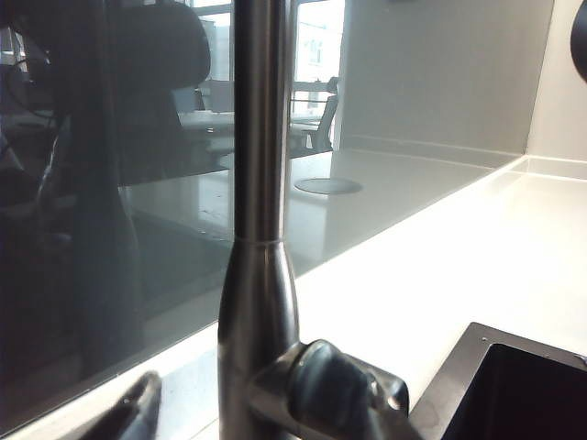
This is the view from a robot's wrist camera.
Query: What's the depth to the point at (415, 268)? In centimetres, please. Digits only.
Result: 52.7
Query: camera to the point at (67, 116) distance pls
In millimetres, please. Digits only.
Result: 185
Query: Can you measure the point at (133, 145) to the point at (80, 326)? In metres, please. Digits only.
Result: 0.095
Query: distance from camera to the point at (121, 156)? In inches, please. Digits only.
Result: 8.2
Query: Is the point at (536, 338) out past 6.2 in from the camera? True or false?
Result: True
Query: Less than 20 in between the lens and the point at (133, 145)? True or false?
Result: True
